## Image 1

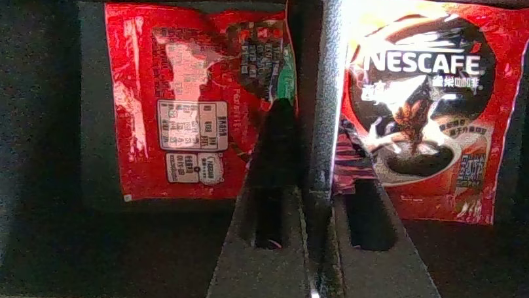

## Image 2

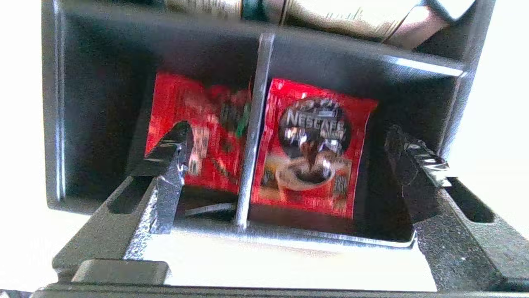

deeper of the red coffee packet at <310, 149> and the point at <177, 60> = The red coffee packet at <310, 149>.
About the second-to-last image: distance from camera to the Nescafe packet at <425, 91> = 16.9 centimetres.
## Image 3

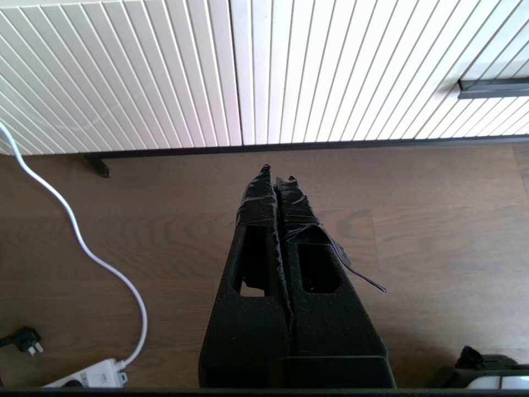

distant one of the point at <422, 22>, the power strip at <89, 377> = The power strip at <89, 377>.
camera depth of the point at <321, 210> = 75.4 centimetres.
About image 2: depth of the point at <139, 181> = 8.4 centimetres.
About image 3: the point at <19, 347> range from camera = 61.5 centimetres.
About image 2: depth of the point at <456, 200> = 8.3 centimetres.
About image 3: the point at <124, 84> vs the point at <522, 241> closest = The point at <124, 84>.
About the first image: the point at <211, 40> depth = 17.0 centimetres.
